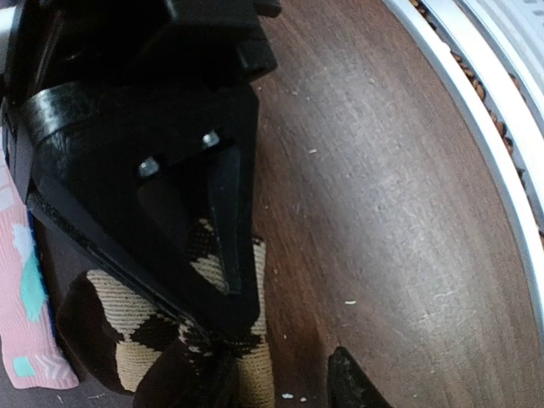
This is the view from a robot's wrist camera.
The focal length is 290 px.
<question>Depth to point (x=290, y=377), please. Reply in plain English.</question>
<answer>Roughly 111 mm.</answer>
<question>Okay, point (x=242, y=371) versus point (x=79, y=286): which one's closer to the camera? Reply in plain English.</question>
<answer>Point (x=242, y=371) is in front.</answer>
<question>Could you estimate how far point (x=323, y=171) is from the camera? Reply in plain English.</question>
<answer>Roughly 118 mm.</answer>
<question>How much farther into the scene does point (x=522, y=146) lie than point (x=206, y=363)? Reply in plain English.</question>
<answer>That's about 30 mm.</answer>
